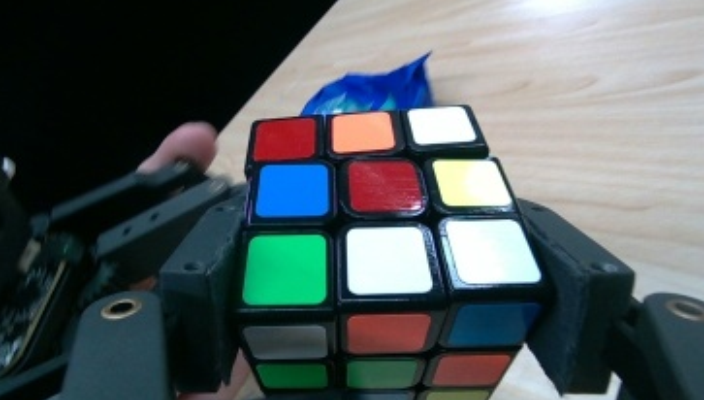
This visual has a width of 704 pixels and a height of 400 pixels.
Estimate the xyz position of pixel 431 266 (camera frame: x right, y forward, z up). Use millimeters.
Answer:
(15, 80, -13)

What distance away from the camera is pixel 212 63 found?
992mm

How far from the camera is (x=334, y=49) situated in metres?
0.522

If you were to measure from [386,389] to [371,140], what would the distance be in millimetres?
59

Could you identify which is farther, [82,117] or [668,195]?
[82,117]

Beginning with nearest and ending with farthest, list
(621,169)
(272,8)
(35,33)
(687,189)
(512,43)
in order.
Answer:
(687,189) < (621,169) < (512,43) < (35,33) < (272,8)

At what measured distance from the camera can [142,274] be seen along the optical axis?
13.7 cm

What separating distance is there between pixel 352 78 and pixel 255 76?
75.3 centimetres

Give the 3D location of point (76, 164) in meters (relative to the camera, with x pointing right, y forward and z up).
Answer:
(-0.556, 0.830, 0.073)

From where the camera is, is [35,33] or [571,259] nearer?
[571,259]

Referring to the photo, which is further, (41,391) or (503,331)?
(41,391)

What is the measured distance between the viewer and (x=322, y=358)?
8.5 cm

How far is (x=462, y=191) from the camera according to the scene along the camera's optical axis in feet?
0.304

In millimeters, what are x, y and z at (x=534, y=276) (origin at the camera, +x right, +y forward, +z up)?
(34, 79, -14)

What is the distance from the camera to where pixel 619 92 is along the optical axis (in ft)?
0.823

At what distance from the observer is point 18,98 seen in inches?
29.92

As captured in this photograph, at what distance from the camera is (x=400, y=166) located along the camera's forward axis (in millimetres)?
98

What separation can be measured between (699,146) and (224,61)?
3.230 feet

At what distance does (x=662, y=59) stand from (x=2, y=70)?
0.968 metres

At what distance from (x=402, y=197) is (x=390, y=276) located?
2.0 centimetres

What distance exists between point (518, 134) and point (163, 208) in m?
0.218

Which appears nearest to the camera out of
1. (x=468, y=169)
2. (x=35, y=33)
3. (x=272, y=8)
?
(x=468, y=169)

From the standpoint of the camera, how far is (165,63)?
3.036 feet
